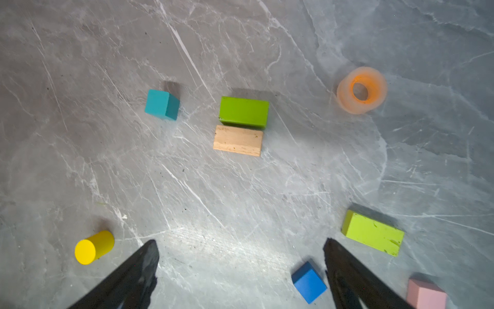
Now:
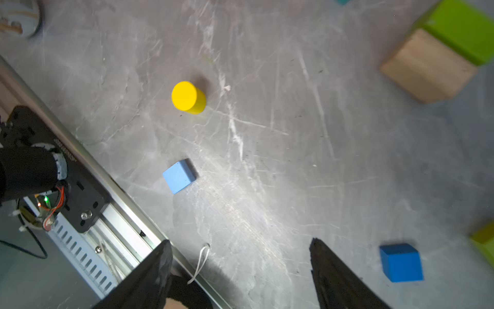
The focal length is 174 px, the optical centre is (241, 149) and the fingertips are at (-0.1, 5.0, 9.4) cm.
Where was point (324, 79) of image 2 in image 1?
[188, 174]
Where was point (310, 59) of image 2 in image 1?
[172, 165]
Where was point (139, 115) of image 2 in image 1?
[65, 277]
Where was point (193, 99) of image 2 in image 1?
[93, 250]
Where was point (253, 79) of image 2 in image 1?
[140, 200]
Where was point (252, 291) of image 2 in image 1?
out of view
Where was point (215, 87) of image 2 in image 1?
[115, 221]
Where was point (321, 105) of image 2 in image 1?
[196, 193]
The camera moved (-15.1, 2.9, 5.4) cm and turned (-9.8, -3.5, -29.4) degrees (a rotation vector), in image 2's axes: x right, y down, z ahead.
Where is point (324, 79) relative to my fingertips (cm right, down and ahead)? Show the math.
Match in image 1: (188, 174)
Lens distortion: small
With the camera's turn undone = (188, 174) rotated by (9.8, 3.5, 29.4) degrees = (201, 119)
Parallax in x = 201 − 324 = -123 px
Pixels from centre = 201 − 241 = -40 px
Depth = (focal length × move right − pixels from centre × move ahead) ÷ parallax = (174 × (-15.1) − (-40) × 5.4) ÷ (-123) = (-2627.4 − (-216)) ÷ (-123) = -2411.4 ÷ (-123) = 19.6 cm
Right of the camera ≈ 9.4 cm
Down from the camera ≈ -7.5 cm
From the fingertips = (right, down, depth) − fingertips = (9.4, -7.5, 19.6) − (-0.1, 5.0, 9.4) = (9.5, -12.5, 10.2) cm
Between the fingers? no
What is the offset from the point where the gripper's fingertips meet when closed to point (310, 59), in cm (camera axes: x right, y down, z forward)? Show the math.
Match in image 1: (172, 165)
Lens distortion: small
With the camera's turn undone = (172, 165) rotated by (9.8, 3.5, 29.4) degrees = (191, 103)
Parallax in x = 191 − 310 = -119 px
Pixels from centre = 191 − 241 = -50 px
Depth = (focal length × move right − pixels from centre × move ahead) ÷ parallax = (174 × (-15.1) − (-50) × 5.4) ÷ (-119) = (-2627.4 − (-270)) ÷ (-119) = -2357.4 ÷ (-119) = 19.8 cm
Right of the camera ≈ 7.9 cm
Down from the camera ≈ -9.7 cm
From the fingertips = (right, down, depth) − fingertips = (7.9, -9.7, 19.8) − (-0.1, 5.0, 9.4) = (8.0, -14.7, 10.4) cm
Between the fingers? no
